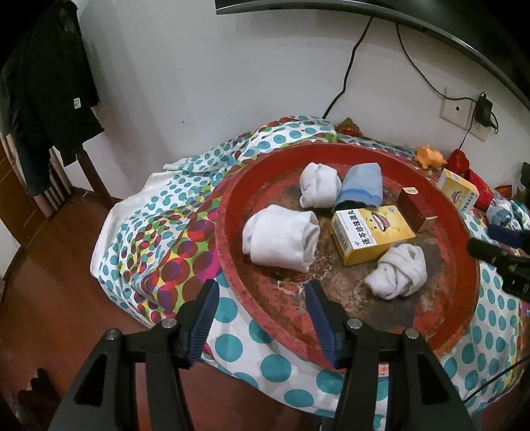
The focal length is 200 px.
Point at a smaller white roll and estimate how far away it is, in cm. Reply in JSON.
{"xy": [319, 185], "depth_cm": 22.2}
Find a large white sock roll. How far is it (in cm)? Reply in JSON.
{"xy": [282, 240], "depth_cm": 16.4}
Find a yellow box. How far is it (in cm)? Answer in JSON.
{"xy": [372, 233], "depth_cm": 18.3}
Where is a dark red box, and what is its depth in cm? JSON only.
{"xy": [415, 210], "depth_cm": 21.4}
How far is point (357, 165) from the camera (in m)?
0.252
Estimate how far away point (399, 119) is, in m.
0.351
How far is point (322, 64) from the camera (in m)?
0.335
